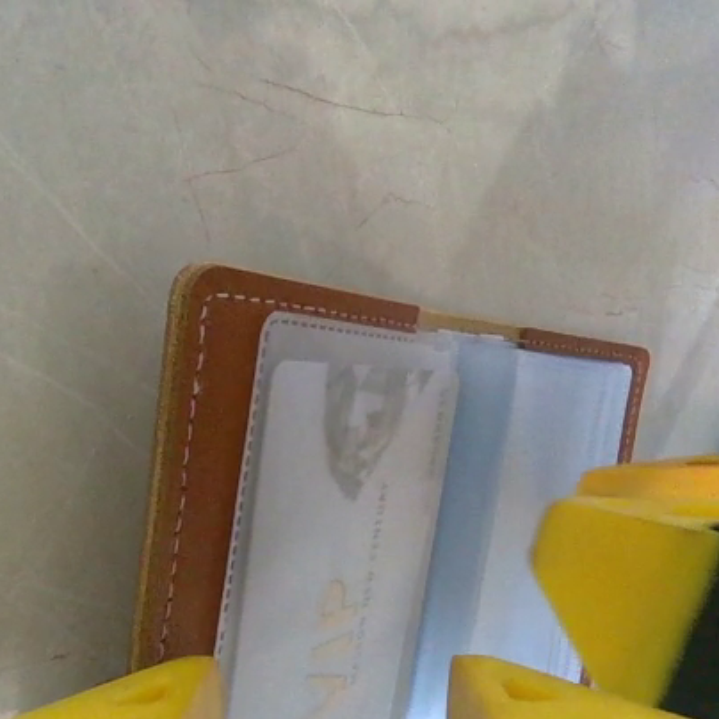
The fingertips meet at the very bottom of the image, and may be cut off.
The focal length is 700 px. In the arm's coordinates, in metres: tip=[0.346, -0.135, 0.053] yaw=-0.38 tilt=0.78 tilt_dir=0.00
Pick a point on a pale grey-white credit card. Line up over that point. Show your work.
Pale grey-white credit card: at (347, 476)
Where the gripper would land: (260, 650)
Gap right in the image ≈ 0.019 m
Gap up in the image ≈ 0.024 m
Image right, in the arm's axes = (cos(yaw), sin(yaw)) = (cos(-0.38), sin(-0.38)) = (0.929, -0.371)
Image up, in the arm's axes = (-sin(yaw), cos(yaw)) = (0.371, 0.929)
Move = gap right * image right + gap up * image up = 0.019 * (0.929, -0.371) + 0.024 * (0.371, 0.929) = (0.027, 0.015) m
Target = tip + move = (0.346, -0.135) + (0.027, 0.015) = (0.373, -0.120) m
Length of the move = sqrt(0.027^2 + 0.015^2) = 0.031 m
Lined up before the move (within 0.02 m)? 0.031 >= 0.02, so no
